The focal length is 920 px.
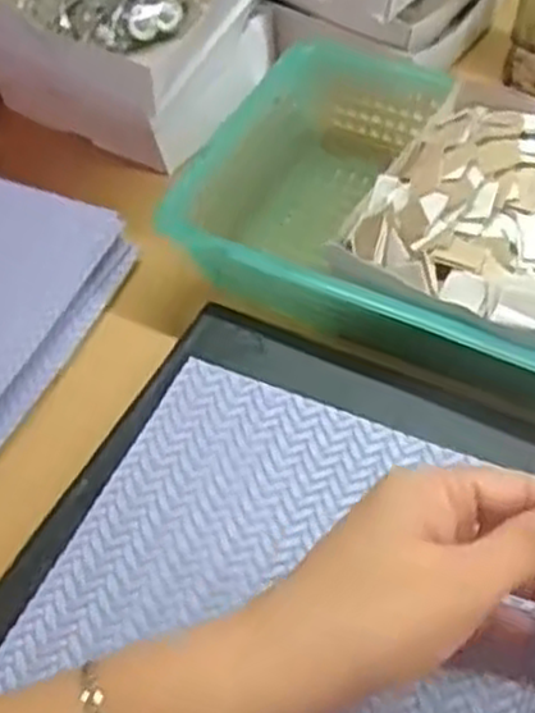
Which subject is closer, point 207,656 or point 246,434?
point 207,656

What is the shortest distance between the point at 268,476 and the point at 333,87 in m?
0.252

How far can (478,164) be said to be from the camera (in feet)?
1.496

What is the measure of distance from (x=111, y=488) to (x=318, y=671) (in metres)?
0.164

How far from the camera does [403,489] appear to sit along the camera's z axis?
314mm

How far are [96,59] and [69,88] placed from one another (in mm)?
33

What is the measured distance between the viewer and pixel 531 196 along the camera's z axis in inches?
17.61

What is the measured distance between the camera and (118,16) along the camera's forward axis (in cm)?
50.3

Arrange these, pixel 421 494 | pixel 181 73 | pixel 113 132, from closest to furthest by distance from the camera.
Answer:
pixel 421 494 < pixel 181 73 < pixel 113 132

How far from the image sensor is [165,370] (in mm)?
453

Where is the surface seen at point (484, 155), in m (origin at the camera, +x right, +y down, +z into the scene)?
(0.107, -0.099, 0.459)

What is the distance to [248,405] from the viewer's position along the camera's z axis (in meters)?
0.439

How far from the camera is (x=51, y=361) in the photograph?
47.8 cm

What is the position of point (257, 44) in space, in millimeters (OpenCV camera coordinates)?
(-6, -197, 589)

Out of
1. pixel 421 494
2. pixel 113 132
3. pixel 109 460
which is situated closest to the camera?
pixel 421 494

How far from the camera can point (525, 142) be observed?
1.513 feet

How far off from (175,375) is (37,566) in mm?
113

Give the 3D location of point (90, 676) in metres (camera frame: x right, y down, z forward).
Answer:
(-0.055, 0.100, 0.286)

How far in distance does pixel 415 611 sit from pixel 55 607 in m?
0.165

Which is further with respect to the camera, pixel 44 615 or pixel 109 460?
pixel 109 460

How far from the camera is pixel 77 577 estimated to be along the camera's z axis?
388 mm

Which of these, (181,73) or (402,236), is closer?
(402,236)

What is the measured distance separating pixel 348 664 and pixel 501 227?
0.242m
